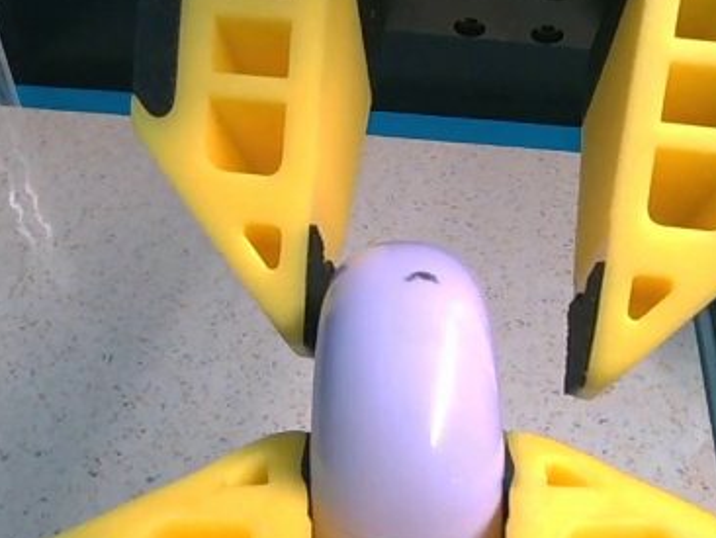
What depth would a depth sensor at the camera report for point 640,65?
0.090 m
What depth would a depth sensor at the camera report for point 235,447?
0.425 m
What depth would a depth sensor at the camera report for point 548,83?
0.697 m
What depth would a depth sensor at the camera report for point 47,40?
0.808 m
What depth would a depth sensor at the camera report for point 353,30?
0.117 m
